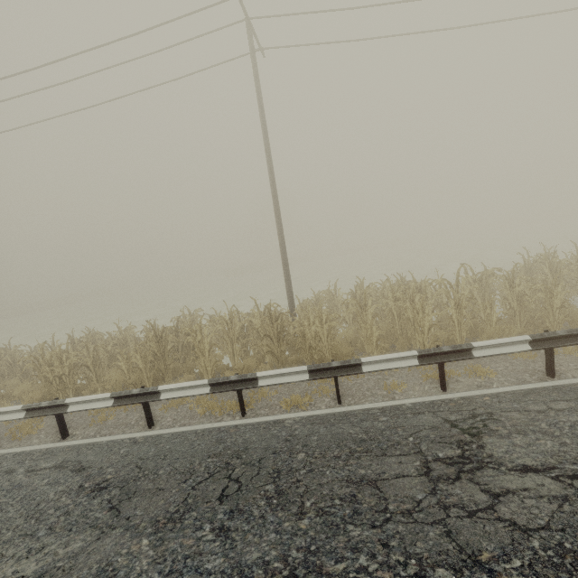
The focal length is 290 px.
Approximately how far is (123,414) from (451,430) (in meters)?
7.10

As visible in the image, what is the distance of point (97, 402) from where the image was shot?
5953 mm

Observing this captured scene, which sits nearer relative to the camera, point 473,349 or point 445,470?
point 445,470

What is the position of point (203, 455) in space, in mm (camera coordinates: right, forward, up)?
(-1384, 4688, -2703)

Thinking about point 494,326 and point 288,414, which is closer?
point 288,414

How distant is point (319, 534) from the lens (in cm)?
304

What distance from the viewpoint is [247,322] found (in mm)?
9727

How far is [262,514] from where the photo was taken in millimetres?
3393

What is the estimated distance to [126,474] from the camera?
4.54 meters

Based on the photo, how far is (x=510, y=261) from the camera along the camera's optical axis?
21688 mm

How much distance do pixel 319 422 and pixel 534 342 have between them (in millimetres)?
4148

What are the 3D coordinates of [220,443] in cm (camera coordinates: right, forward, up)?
(-116, 494, -265)

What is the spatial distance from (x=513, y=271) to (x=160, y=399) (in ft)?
30.5

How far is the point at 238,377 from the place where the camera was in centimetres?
561

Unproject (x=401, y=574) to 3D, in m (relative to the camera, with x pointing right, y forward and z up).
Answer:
(0.99, 2.55, -2.52)

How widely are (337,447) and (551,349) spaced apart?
14.6 feet

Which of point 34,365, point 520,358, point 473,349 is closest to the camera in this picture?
point 473,349

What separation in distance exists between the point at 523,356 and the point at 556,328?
1481mm

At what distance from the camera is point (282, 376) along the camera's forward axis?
562 cm

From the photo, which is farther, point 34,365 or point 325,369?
point 34,365

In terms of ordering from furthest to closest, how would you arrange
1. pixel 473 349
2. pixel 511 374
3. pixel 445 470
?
1. pixel 511 374
2. pixel 473 349
3. pixel 445 470
